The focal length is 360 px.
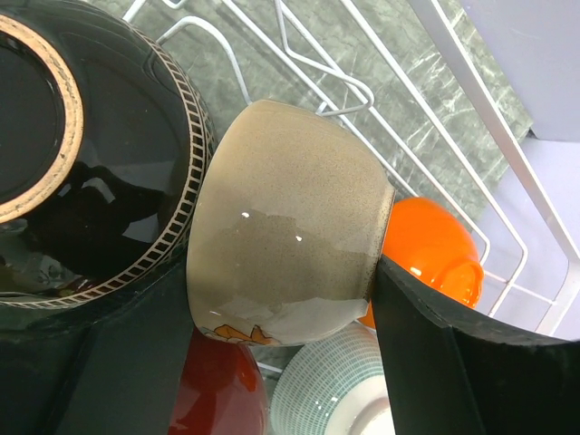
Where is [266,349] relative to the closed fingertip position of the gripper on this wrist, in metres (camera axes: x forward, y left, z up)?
(0.131, 0.018, -0.087)

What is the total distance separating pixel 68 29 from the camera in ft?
0.307

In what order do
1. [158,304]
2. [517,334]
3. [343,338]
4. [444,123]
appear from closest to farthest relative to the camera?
[517,334] → [158,304] → [343,338] → [444,123]

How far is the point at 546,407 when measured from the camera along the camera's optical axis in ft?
0.154

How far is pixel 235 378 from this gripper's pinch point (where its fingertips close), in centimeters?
5.9

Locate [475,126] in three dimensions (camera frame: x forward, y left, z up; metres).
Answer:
(0.332, -0.167, 0.084)

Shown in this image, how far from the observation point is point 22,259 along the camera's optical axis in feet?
0.314

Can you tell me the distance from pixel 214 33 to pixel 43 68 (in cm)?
13.3

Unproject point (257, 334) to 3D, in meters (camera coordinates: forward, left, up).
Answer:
(0.124, 0.014, -0.041)

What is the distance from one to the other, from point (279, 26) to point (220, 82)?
51mm

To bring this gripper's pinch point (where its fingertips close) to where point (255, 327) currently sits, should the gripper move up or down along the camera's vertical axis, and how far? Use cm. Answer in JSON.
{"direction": "down", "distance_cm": 2.0}

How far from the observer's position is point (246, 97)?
218 mm

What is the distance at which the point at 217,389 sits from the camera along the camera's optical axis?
0.149 m

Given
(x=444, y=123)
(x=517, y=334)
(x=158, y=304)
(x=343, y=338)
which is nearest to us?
(x=517, y=334)

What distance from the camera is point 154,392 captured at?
0.102 meters

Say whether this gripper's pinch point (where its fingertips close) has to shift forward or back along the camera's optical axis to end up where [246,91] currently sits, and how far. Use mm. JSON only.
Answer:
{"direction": "forward", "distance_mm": 68}

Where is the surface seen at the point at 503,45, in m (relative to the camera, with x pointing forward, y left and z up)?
(0.302, -0.177, 0.146)

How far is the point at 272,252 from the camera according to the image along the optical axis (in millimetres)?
112

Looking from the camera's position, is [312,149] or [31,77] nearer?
[31,77]

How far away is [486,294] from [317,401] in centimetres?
23.1

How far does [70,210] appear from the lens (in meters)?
0.092

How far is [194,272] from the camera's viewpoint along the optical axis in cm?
11.4

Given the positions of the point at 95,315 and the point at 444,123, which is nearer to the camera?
the point at 95,315

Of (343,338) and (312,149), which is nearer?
(312,149)

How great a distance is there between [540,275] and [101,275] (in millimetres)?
382

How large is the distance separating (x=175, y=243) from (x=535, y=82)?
355 millimetres

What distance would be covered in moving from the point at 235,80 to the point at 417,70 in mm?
151
